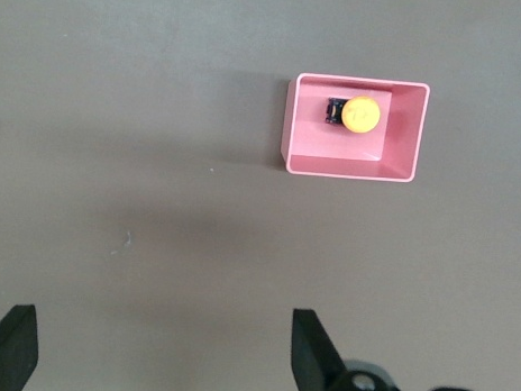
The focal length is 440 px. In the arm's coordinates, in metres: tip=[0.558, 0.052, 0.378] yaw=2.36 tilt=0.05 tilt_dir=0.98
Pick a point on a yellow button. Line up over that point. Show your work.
Yellow button: at (359, 114)
Where the gripper would land: (182, 157)
Gap right in the picture ≈ 0.188 m
Gap up in the picture ≈ 0.057 m
Picture right, in the arm's axes = (cos(yaw), sin(yaw)) = (cos(2.36), sin(2.36)) = (-0.710, 0.704)
Picture up, in the arm's axes = (-sin(yaw), cos(yaw)) = (-0.704, -0.710)
Move = gap right × picture right + gap up × picture up = 0.188 × (-0.710, 0.704) + 0.057 × (-0.704, -0.710) = (-0.174, 0.092) m
New position = tip + move = (0.558, 0.052) + (-0.174, 0.092) = (0.384, 0.144) m
Distance to move = √((-0.174)² + 0.092²) = 0.197 m
Lined up to begin with (within 0.02 m)? 0.197 ≥ 0.02, so no
